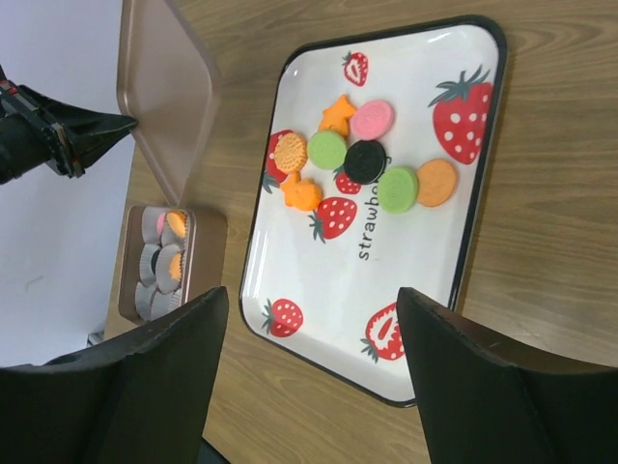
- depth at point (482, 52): 314 millimeters
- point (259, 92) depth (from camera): 510 millimeters
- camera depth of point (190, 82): 330 millimeters
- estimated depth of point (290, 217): 452 millimeters
